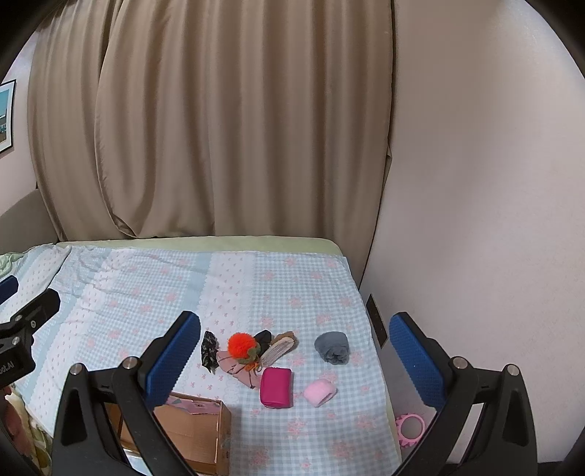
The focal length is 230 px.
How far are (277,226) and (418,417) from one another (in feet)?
3.171

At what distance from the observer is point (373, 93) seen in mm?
703

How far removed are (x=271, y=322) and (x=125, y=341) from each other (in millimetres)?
486

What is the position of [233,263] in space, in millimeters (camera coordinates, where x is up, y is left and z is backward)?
(-57, 229, -861)

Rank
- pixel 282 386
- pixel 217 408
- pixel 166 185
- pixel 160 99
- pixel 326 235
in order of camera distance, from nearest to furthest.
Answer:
1. pixel 217 408
2. pixel 282 386
3. pixel 160 99
4. pixel 166 185
5. pixel 326 235

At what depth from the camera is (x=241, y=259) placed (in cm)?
87.9

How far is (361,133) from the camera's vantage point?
2.623ft

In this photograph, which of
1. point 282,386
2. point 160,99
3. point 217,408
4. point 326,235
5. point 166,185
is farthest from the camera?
point 326,235

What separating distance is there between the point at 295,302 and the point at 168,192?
2.441 feet

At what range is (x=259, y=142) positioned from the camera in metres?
0.830

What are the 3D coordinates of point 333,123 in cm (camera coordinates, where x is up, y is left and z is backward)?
(49.6, -16.6, -78.9)

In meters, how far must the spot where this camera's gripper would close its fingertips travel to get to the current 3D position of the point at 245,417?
0.465

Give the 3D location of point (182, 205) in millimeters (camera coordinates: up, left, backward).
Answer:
(202, 508, -944)

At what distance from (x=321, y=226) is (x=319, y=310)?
1.623 feet

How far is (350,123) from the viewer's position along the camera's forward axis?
0.758 m

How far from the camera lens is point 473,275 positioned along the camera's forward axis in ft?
1.304

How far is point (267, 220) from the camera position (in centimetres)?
100.7

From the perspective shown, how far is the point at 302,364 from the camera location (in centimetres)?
53.6

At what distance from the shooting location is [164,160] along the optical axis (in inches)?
32.26

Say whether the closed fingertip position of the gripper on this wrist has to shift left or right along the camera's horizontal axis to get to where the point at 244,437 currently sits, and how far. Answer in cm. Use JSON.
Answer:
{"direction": "left", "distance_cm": 10.8}

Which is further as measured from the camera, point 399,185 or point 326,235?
point 326,235

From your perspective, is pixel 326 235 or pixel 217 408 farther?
pixel 326 235

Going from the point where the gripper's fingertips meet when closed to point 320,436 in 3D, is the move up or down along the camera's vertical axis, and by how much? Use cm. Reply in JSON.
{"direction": "down", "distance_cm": 38.4}

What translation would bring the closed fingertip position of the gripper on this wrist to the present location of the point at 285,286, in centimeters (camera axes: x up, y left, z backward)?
(-9.6, 2.6, -64.6)

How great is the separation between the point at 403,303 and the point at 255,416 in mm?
593

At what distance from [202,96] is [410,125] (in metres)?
0.820

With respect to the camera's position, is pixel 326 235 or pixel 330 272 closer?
pixel 330 272
